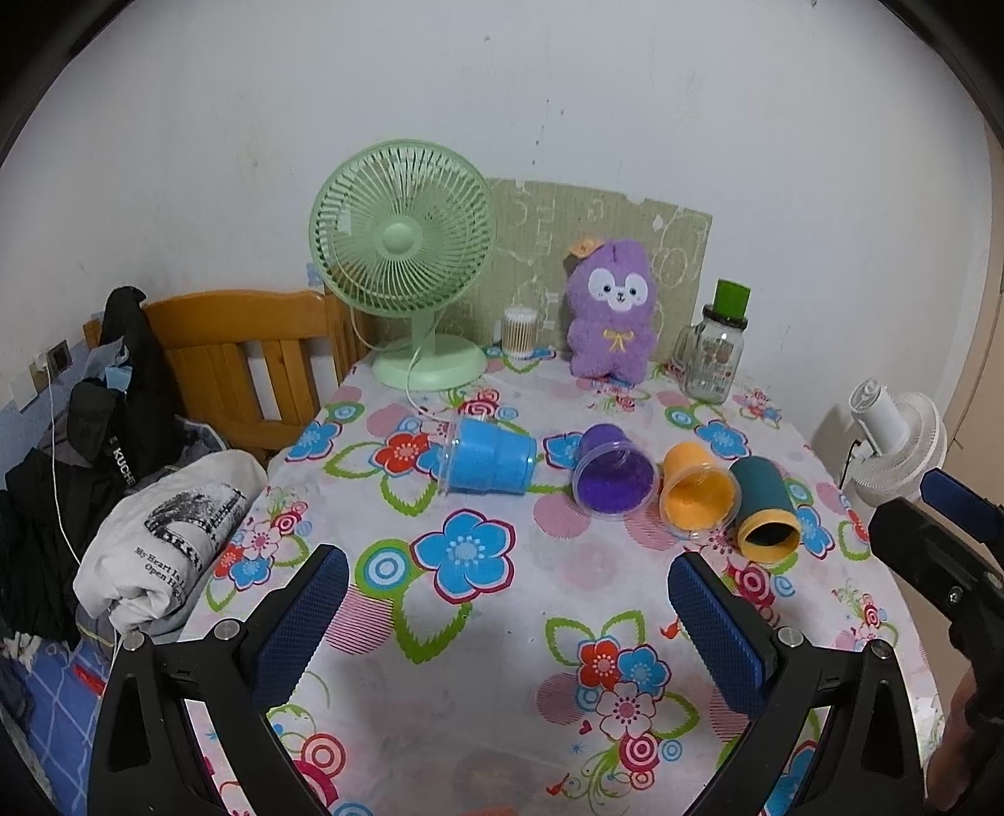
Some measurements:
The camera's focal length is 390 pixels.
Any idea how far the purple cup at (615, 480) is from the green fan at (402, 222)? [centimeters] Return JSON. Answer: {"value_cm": 34.4}
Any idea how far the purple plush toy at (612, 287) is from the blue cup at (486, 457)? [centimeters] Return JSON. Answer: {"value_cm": 34.3}
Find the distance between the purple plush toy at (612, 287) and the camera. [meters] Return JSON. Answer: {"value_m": 0.514}
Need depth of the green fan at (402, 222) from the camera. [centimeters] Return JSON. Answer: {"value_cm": 34.6}
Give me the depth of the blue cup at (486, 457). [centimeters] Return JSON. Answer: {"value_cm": 32.8}
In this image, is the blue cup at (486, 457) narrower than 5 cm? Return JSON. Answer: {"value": false}
